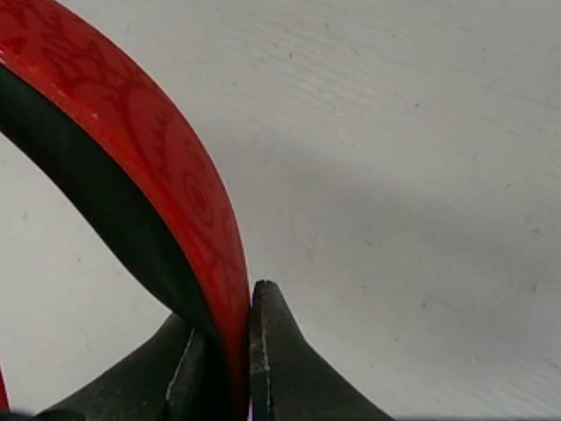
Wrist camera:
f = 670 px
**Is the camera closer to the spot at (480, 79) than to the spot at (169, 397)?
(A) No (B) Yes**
(A) No

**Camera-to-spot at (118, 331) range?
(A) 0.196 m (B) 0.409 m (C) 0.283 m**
(B) 0.409 m

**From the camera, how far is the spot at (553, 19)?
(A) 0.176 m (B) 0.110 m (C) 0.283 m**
(C) 0.283 m

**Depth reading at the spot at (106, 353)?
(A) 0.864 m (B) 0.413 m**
(B) 0.413 m

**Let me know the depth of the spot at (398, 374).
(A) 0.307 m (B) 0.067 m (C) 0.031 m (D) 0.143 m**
(A) 0.307 m

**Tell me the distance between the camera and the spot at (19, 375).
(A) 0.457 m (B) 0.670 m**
(A) 0.457 m

